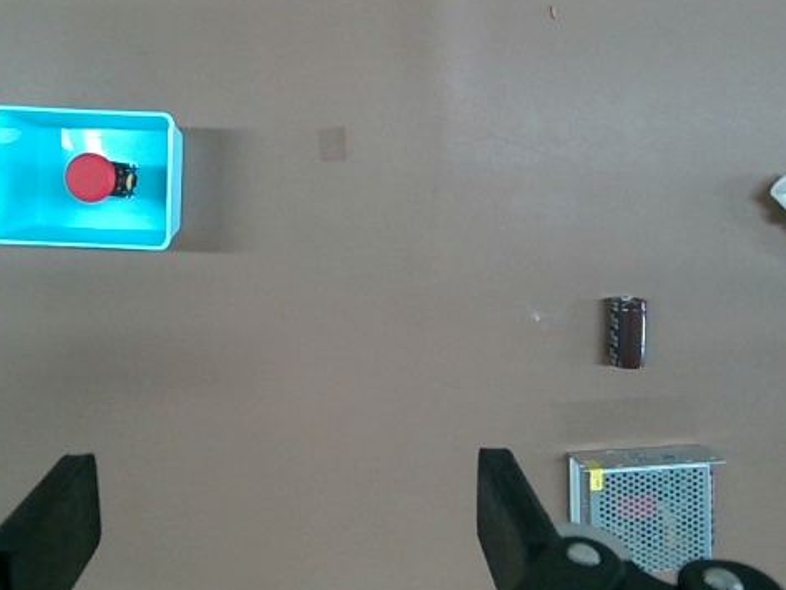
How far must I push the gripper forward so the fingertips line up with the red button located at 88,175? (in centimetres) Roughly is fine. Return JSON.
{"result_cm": 34}
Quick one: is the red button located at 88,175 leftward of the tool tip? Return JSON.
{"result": true}
